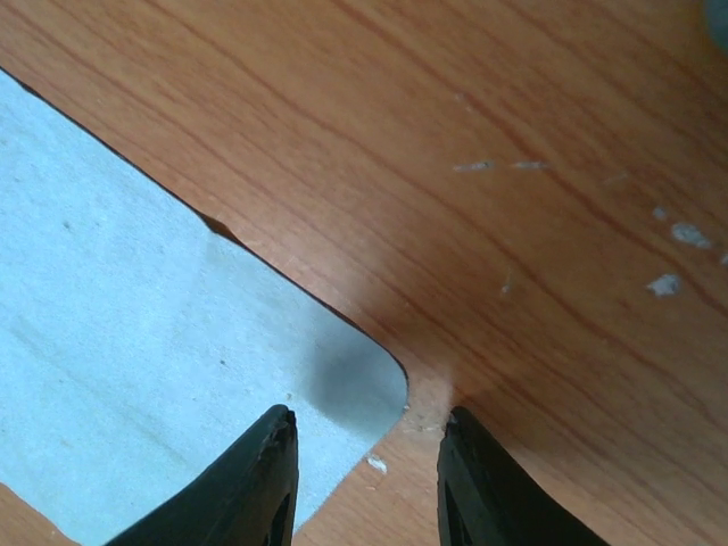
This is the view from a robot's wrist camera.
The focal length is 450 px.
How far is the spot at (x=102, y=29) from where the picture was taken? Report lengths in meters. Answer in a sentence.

From the lens, the spot at (x=102, y=29) is about 0.090 m away.

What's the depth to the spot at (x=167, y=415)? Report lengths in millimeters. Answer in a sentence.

The camera is separated from the spot at (x=167, y=415) by 120 mm.

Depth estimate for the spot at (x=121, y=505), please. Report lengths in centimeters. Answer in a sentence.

The estimated depth of the spot at (x=121, y=505) from the camera is 13.9 cm.

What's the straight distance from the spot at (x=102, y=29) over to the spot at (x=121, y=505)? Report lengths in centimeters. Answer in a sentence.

The spot at (x=102, y=29) and the spot at (x=121, y=505) sit about 13.5 cm from each other.

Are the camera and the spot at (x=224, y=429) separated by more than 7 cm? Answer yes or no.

Yes.

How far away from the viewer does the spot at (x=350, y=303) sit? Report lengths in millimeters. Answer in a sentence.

Relative to the camera, the spot at (x=350, y=303) sits at a depth of 94 mm.

